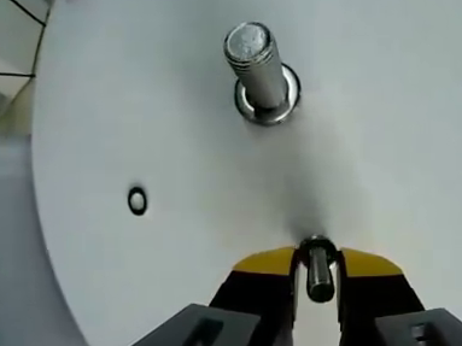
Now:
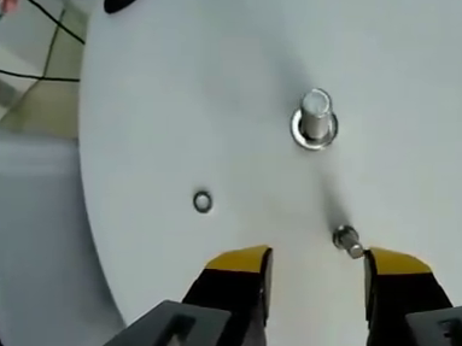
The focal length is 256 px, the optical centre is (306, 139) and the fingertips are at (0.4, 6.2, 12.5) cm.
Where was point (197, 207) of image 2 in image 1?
[132, 208]
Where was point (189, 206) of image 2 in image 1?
[125, 207]
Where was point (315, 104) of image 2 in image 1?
[245, 42]
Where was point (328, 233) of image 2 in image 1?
[286, 232]
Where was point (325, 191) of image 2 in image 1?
[285, 177]
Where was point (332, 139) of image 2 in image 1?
[293, 108]
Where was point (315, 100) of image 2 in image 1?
[244, 37]
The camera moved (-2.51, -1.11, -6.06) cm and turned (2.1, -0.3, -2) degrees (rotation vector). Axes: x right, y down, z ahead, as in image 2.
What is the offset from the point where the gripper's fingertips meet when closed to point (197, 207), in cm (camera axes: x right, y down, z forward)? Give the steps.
In image 1: (132, 208)
Lens distortion: too large to triangulate
Estimated depth ~ 20.1 cm
Right of the camera ~ -9.4 cm
Down from the camera ~ 5.8 cm
Offset = (right, down, depth) - fingertips = (-9.4, 5.8, 20.1) - (0.4, 6.2, 12.5) = (-9.8, -0.4, 7.6) cm
Is that point where the fingertips would close? no
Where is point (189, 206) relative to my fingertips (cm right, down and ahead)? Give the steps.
In image 1: (125, 207)
Lens distortion: too large to triangulate
Estimated depth ~ 20.1 cm
Right of the camera ~ -10.1 cm
Down from the camera ~ 5.8 cm
Offset = (right, down, depth) - fingertips = (-10.1, 5.8, 20.1) - (0.4, 6.2, 12.5) = (-10.5, -0.4, 7.6) cm
Is that point where the fingertips would close? no
